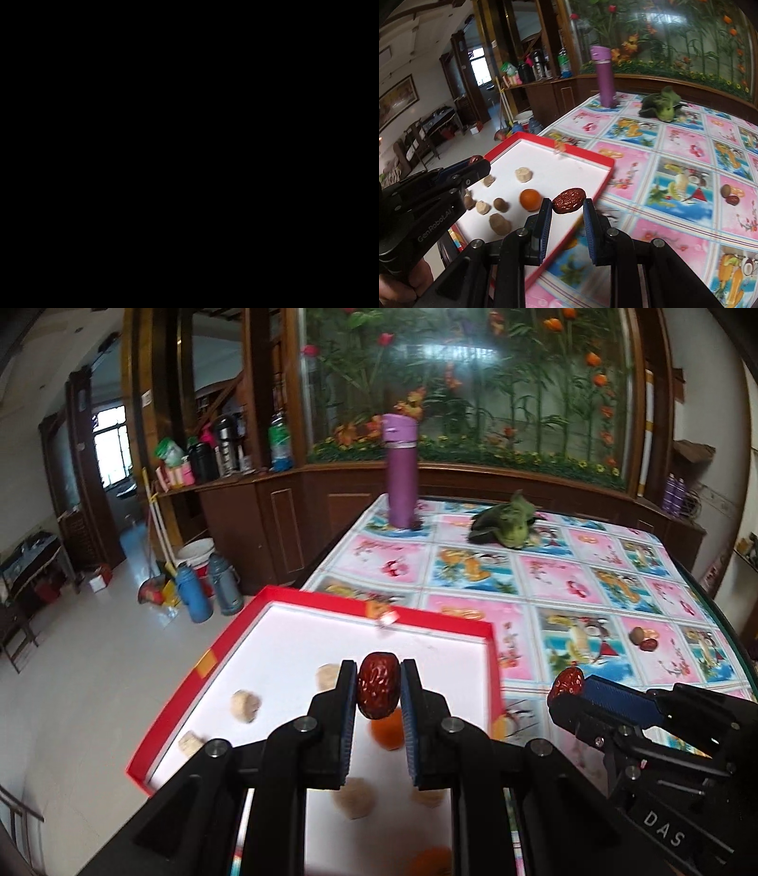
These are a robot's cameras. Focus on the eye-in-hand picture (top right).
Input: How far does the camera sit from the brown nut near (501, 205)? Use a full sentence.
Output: Judging by eye, the brown nut near (501, 205) is 0.209 metres from the camera.
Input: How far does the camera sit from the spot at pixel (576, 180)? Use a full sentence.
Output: Judging by eye, the spot at pixel (576, 180) is 0.253 metres from the camera.
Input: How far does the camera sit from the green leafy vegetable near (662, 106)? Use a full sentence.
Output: Judging by eye, the green leafy vegetable near (662, 106) is 0.340 metres from the camera.
